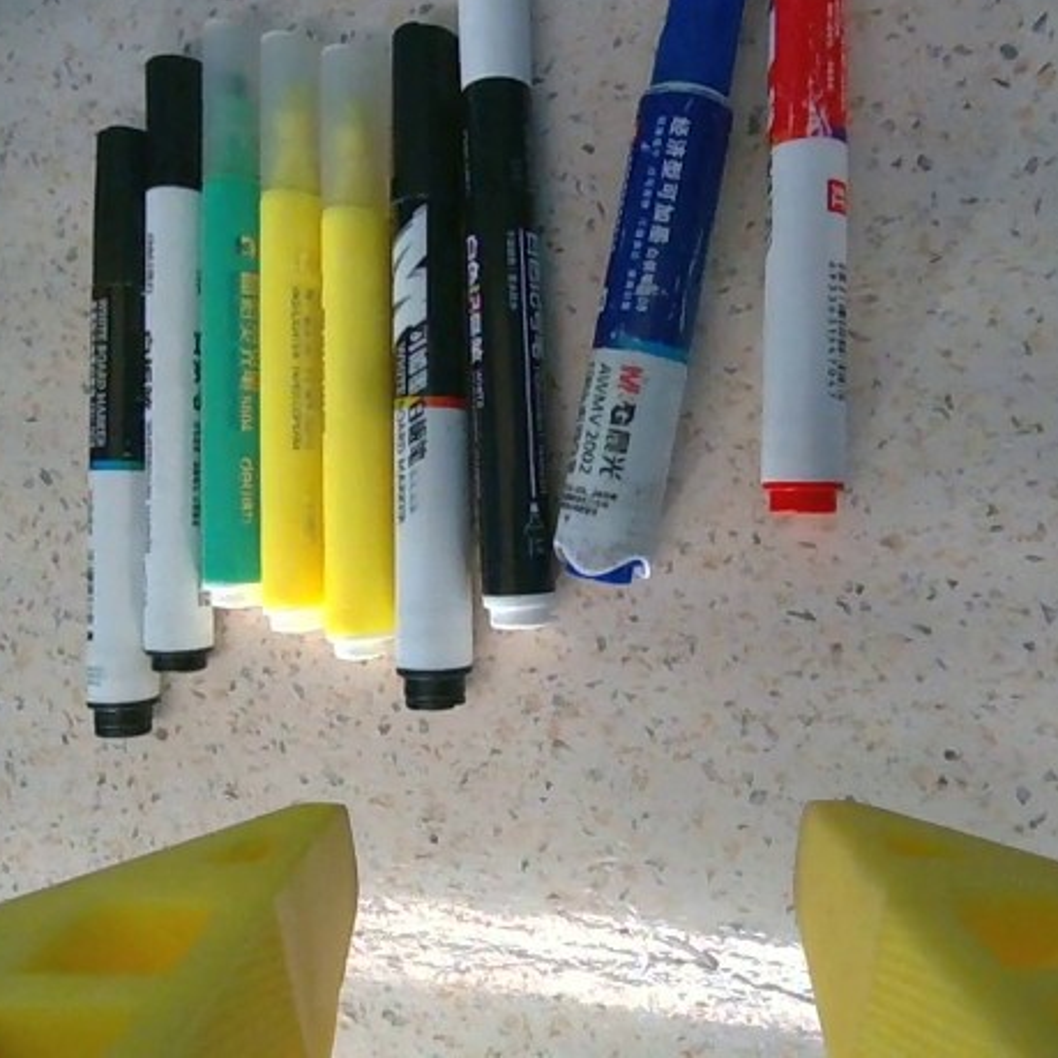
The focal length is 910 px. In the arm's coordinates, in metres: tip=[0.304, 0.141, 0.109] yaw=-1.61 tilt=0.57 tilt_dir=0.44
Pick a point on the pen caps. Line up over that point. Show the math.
Pen caps: pixel (425, 114)
Where the gripper would land: (706, 698)
Offset right in the image ≈ -0.055 m
Offset up in the image ≈ 0.123 m
Image right, in the arm's axes = (cos(yaw), sin(yaw)) = (cos(-1.61), sin(-1.61)) = (-0.039, -0.999)
Image up, in the arm's axes = (-sin(yaw), cos(yaw)) = (0.999, -0.039)
Move = offset right × image right + offset up × image up = -0.055 × (-0.039, -0.999) + 0.123 × (0.999, -0.039) = (0.125, 0.050) m
Target = tip + move = (0.304, 0.141) + (0.125, 0.050) = (0.429, 0.191) m
Length of the move = √(0.125² + 0.050²) = 0.135 m
Lined up already (within 0.02 m)? 0.135 ≥ 0.02, so no
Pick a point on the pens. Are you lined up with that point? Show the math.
Pens: pixel (356, 344)
Where the gripper would land: (706, 698)
Offset right in the image ≈ -0.072 m
Offset up in the image ≈ 0.075 m
Image right, in the arm's axes = (cos(yaw), sin(yaw)) = (cos(-1.61), sin(-1.61)) = (-0.039, -0.999)
Image up, in the arm's axes = (-sin(yaw), cos(yaw)) = (0.999, -0.039)
Move = offset right × image right + offset up × image up = -0.072 × (-0.039, -0.999) + 0.075 × (0.999, -0.039) = (0.078, 0.069) m
Target = tip + move = (0.304, 0.141) + (0.078, 0.069) = (0.382, 0.210) m
Length of the move = √(0.078² + 0.069²) = 0.104 m
Lined up (within 0.02 m)? 0.104 ≥ 0.02, so no
